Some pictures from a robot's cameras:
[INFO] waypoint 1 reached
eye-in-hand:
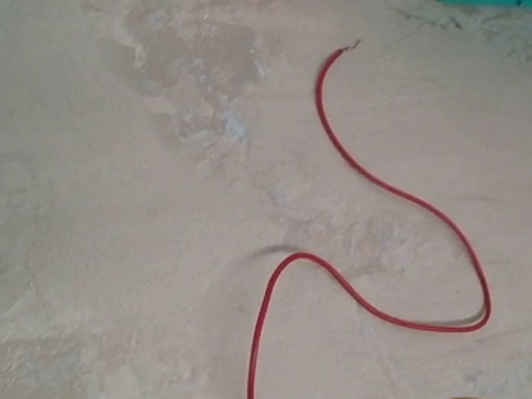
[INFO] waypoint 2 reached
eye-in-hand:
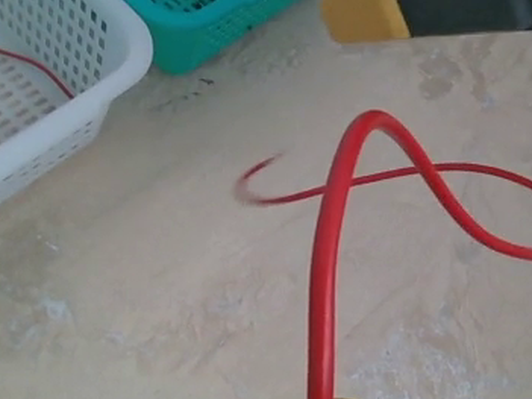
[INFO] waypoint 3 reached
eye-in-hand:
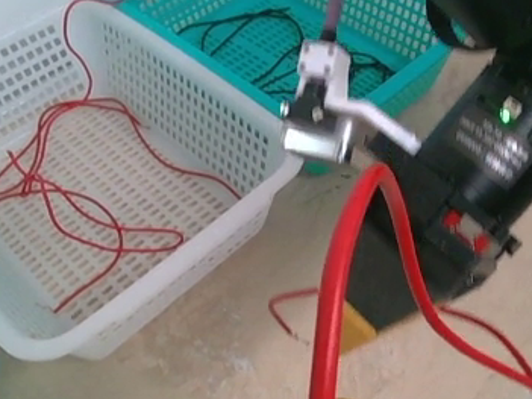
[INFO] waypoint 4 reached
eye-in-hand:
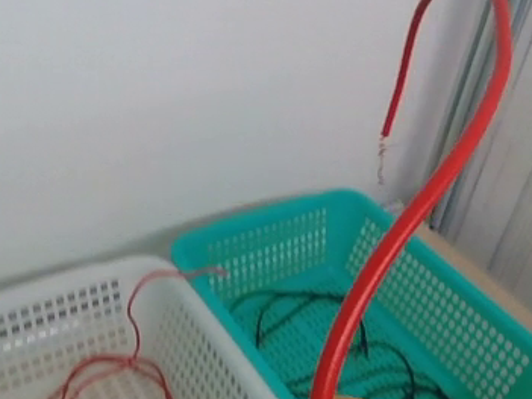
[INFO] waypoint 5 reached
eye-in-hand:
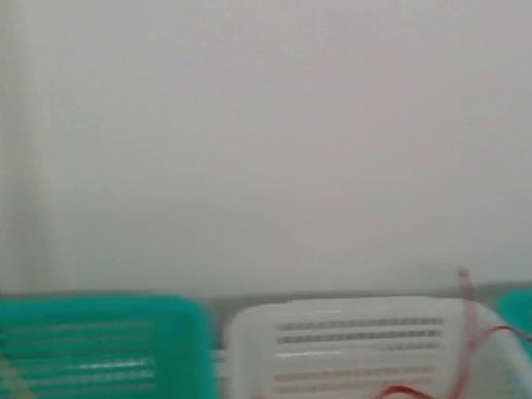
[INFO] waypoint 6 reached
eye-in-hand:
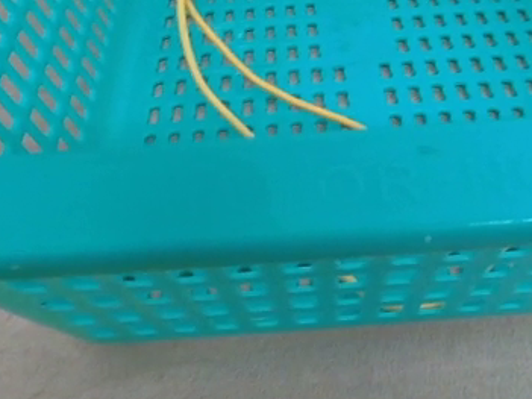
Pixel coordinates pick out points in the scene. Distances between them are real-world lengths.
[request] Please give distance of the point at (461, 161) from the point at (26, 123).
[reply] 14.8 centimeters
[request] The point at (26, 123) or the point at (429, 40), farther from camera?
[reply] the point at (429, 40)
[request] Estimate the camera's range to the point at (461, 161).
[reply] 6.6 centimeters
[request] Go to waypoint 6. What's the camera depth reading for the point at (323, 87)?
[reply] 22.7 centimeters
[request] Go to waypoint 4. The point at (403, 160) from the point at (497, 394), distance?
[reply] 44.2 centimeters
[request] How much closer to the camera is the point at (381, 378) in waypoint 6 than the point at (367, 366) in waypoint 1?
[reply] 16.1 centimeters
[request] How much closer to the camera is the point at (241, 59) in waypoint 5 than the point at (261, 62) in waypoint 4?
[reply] 14.7 centimeters
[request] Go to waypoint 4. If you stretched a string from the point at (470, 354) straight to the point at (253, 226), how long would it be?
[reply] 27.5 centimeters
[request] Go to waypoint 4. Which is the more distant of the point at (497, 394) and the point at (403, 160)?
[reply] the point at (403, 160)
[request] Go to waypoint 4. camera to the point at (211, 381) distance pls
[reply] 53.2 centimeters
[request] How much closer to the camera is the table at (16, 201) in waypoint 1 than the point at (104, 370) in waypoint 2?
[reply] 11.2 centimeters
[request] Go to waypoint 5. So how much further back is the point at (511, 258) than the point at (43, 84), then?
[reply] 16.6 centimeters
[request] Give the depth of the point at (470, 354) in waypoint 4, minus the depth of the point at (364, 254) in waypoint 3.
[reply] 35.5 centimeters
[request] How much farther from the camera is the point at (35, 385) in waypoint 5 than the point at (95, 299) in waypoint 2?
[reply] 14.3 centimeters
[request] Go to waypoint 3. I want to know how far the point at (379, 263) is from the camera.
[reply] 25.6 centimeters
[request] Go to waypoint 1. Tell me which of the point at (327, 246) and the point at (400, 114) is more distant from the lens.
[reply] the point at (400, 114)
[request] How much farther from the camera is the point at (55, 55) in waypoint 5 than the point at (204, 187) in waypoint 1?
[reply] 20.6 centimeters
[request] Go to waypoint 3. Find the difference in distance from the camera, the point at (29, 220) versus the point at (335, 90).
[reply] 28.4 centimeters
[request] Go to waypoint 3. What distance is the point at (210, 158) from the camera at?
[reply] 58.1 centimeters
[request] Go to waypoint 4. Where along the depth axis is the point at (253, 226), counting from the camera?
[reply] 67.3 centimeters
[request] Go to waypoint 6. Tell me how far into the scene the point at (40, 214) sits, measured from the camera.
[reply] 6.9 centimeters
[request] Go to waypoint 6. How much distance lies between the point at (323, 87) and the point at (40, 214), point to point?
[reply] 17.1 centimeters
